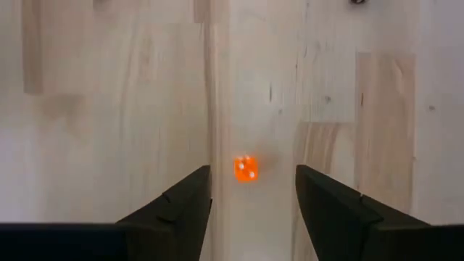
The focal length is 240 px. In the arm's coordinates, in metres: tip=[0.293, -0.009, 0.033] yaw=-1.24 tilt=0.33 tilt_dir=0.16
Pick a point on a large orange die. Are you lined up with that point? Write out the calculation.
Large orange die: at (245, 163)
Spot straight below the gripper: (246, 160)
Offset right in the picture ≈ 0.000 m
Offset up in the picture ≈ -0.001 m
Picture right, in the arm's axes = (cos(yaw), sin(yaw)) = (cos(-1.24), sin(-1.24)) = (0.325, -0.946)
Picture up, in the arm's axes = (-sin(yaw), cos(yaw)) = (0.946, 0.325)
Move = offset right × picture right + offset up × picture up = 0.000 × (0.325, -0.946) + (-0.001) × (0.946, 0.325) = (-0.001, 0.000) m
Target = tip + move = (0.293, -0.009) + (-0.001, 0.000) = (0.292, -0.009) m
Distance to move = √((-0.001)² + 0.000²) = 0.001 m
Lined up (within 0.02 m)? 0.001 < 0.02, so yes
